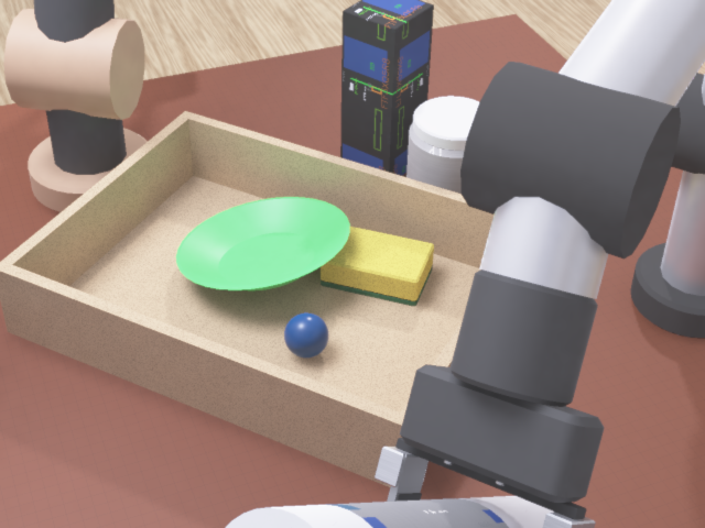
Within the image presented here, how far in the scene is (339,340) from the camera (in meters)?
1.056

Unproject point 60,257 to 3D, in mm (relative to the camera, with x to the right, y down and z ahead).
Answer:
(-272, -6, 1081)

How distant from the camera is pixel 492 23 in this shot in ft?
5.099

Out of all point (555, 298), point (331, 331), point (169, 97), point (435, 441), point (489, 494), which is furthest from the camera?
point (169, 97)

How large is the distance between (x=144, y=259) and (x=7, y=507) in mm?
315

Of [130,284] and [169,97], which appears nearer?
[130,284]

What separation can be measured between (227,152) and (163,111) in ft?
0.617

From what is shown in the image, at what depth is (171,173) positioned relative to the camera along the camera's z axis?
1215 millimetres

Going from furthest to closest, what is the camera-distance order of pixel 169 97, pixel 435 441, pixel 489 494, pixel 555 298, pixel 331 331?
1. pixel 169 97
2. pixel 331 331
3. pixel 489 494
4. pixel 435 441
5. pixel 555 298

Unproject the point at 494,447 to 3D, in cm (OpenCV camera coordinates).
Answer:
(7.4, 9.6, 61.2)

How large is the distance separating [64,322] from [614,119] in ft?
1.921

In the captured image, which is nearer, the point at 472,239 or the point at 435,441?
the point at 435,441

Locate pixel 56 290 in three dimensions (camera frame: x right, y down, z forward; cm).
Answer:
(-25.2, 2.3, 99.3)

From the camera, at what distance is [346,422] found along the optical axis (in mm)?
907

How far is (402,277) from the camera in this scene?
1.079 m

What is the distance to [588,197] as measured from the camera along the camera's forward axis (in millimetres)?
585

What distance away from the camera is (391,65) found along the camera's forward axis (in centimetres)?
116.2

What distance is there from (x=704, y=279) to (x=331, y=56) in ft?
2.011

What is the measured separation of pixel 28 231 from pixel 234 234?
21.2cm

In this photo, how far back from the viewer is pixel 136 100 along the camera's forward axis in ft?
3.896

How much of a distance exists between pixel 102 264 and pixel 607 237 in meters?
0.659

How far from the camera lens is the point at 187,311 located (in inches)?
42.66

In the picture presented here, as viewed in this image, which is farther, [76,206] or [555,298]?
[76,206]
